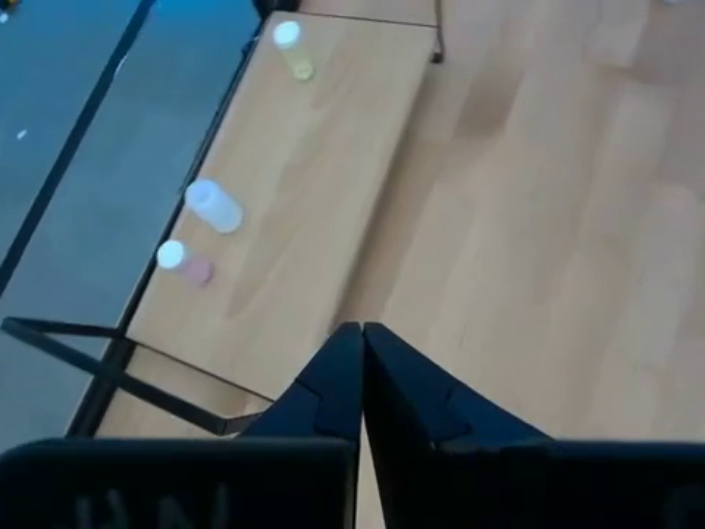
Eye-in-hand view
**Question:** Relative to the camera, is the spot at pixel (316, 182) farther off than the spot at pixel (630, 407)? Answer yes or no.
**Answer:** yes

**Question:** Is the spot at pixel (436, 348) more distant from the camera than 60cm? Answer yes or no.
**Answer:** no

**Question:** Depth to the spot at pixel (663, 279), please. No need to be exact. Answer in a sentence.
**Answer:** Its depth is about 43cm.

